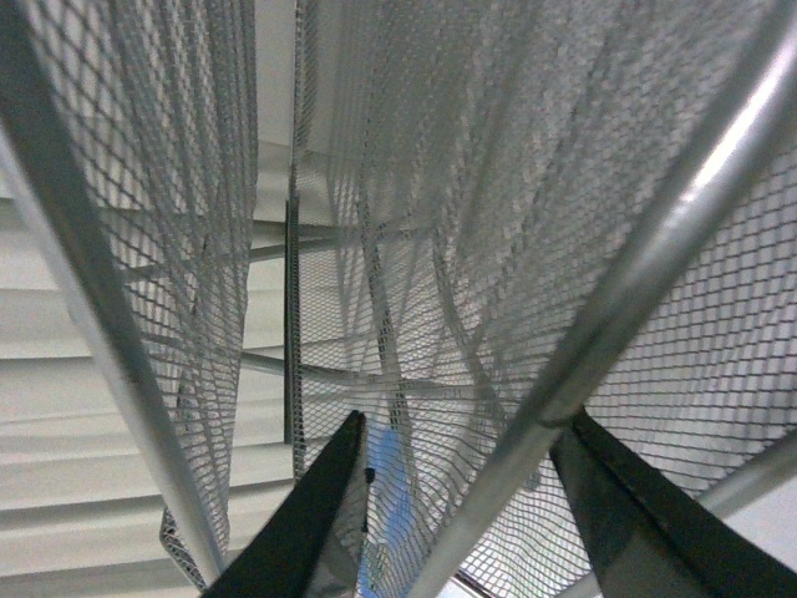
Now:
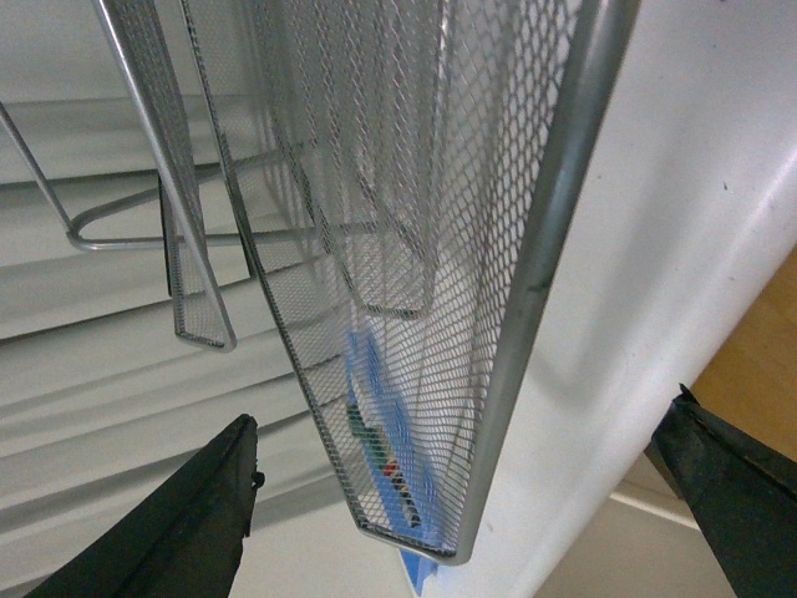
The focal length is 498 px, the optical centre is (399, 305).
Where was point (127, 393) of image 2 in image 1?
[115, 431]
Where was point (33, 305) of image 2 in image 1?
[27, 332]
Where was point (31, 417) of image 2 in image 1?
[1, 436]
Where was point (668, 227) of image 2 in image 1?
out of view
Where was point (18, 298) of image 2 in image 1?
[12, 320]
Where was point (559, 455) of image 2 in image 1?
out of view
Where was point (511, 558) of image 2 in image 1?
out of view
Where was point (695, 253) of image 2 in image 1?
out of view
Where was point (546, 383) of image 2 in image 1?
out of view
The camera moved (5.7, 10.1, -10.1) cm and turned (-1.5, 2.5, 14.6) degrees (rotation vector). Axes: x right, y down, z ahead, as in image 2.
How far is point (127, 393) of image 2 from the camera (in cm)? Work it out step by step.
Same point in image 1: (115, 431)
Lens distortion: small
With the camera's turn undone = (115, 431) rotated by (1.5, -2.5, -14.6) degrees = (129, 491)
Disparity in y = 491 − 393 = 98 px
Pixels from centre = 491 − 305 = 186 px
Depth = (focal length × move down − pixels from centre × move ahead) ÷ disparity = (498 × 10.1 − 186 × (-10.1)) ÷ 98 = (5029.8 − (-1878.6)) ÷ 98 = 6908.4 ÷ 98 = 70.5 cm
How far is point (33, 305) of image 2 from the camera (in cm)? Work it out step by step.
Same point in image 1: (27, 332)
Lens distortion: small
With the camera's turn undone = (27, 332) rotated by (1.5, -2.5, -14.6) degrees = (12, 418)
Disparity in y = 418 − 305 = 113 px
Pixels from centre = 418 − 305 = 113 px
Depth = (focal length × move down − pixels from centre × move ahead) ÷ disparity = (498 × 10.1 − 113 × (-10.1)) ÷ 113 = (5029.8 − (-1141.3)) ÷ 113 = 6171.1 ÷ 113 = 54.6 cm
